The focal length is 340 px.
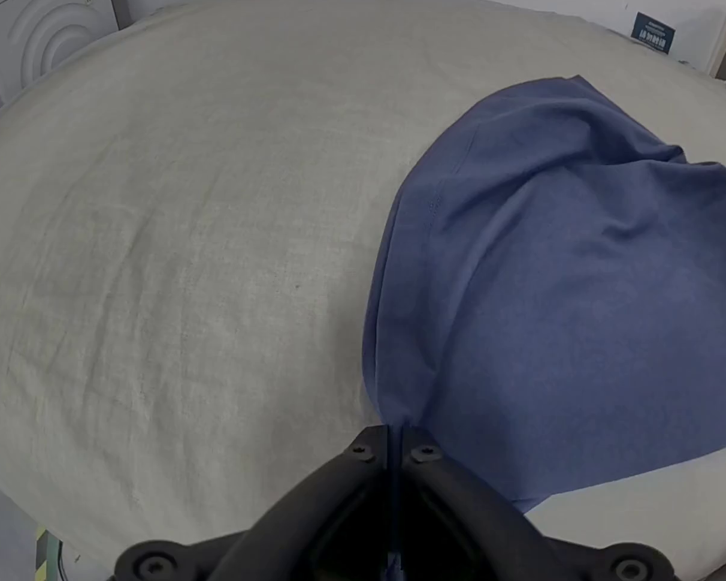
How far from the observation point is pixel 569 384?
12.3cm

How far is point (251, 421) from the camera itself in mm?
120

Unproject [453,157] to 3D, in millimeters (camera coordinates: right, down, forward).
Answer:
(53, -79, 187)

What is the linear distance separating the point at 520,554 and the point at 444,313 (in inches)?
3.96

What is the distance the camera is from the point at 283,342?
0.138m

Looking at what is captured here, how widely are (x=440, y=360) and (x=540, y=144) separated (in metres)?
0.162

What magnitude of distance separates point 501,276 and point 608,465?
101 millimetres

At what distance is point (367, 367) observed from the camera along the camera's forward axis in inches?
5.12

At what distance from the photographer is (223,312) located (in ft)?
0.476

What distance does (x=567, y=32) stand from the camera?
0.480 metres

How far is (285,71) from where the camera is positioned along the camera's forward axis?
0.286 metres

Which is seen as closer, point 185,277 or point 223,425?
point 223,425

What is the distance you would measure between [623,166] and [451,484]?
24.5 centimetres

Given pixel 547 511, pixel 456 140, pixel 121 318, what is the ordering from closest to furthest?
pixel 547 511, pixel 121 318, pixel 456 140

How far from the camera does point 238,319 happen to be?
0.470ft

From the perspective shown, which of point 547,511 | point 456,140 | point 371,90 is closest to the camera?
point 547,511

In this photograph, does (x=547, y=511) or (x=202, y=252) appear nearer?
(x=547, y=511)

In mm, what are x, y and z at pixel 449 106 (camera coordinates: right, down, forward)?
(68, -149, 242)

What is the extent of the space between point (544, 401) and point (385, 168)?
0.154 meters

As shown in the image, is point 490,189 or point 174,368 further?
point 490,189

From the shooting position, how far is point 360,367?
131mm

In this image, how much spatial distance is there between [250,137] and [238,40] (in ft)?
0.966

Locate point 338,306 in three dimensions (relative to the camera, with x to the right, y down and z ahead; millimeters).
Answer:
(-11, 7, 146)
